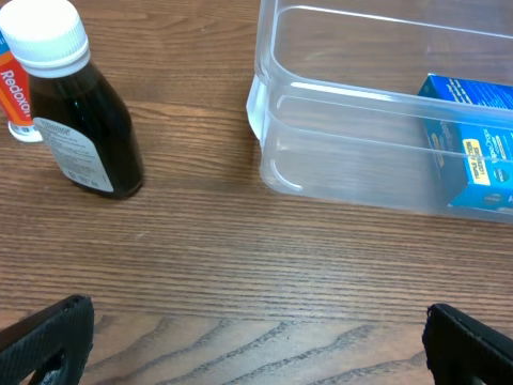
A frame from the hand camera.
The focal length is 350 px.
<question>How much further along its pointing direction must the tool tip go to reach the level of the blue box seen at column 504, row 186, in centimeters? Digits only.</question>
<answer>10.9</answer>
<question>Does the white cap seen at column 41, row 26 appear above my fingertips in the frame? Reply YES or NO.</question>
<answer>YES.</answer>
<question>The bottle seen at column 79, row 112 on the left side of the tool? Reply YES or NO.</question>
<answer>YES.</answer>
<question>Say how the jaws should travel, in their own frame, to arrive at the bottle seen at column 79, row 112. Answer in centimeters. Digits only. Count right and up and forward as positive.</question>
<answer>-8.4, 3.5, 9.2</answer>
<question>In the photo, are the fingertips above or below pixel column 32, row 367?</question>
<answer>Above.</answer>
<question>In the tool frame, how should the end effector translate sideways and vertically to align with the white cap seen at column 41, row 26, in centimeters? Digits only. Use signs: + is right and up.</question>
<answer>-8.5, 7.2</answer>
